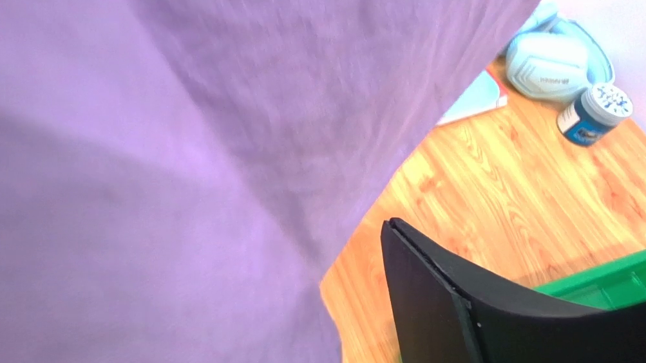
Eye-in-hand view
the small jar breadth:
6.5 centimetres
